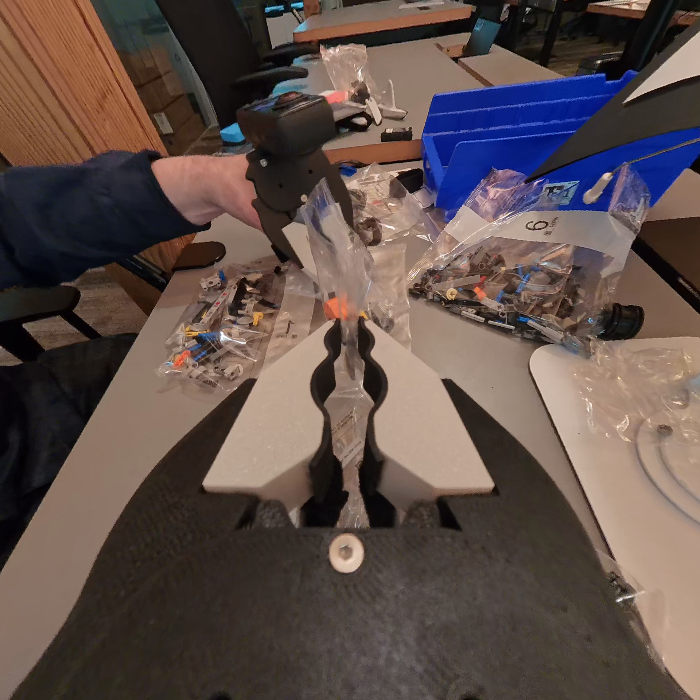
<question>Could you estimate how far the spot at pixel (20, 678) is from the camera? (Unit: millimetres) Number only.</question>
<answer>171</answer>
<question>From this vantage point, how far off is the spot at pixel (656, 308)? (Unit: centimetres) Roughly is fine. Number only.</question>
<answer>29</answer>
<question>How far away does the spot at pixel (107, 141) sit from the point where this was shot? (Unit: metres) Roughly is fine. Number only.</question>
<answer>0.47</answer>
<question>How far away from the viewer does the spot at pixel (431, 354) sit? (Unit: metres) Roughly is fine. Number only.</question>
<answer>0.28</answer>
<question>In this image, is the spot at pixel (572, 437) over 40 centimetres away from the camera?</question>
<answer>No</answer>
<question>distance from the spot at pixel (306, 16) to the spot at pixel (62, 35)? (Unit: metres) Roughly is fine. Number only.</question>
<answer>4.56</answer>
